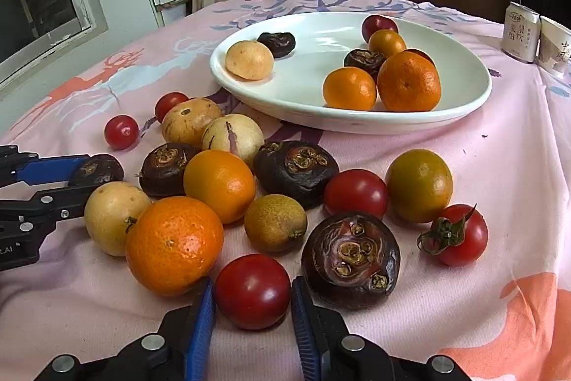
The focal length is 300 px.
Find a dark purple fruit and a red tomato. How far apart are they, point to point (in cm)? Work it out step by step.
Dark purple fruit: pixel (352, 252), depth ≈ 11.5 cm
Red tomato: pixel (253, 286), depth ≈ 10.8 cm
Gap in the image plane ≈ 4.0 cm
Depth gap = 11.5 - 10.8 = 0.7 cm
Total distance = sqrt(gap in the image plane^2 + depth gap^2) = sqrt(4.0^2 + 0.7^2) = 4.1 cm
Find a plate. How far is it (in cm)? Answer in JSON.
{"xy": [297, 83], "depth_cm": 24.8}
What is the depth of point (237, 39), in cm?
28.4
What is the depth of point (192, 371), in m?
0.072
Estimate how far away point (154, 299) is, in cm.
13.2
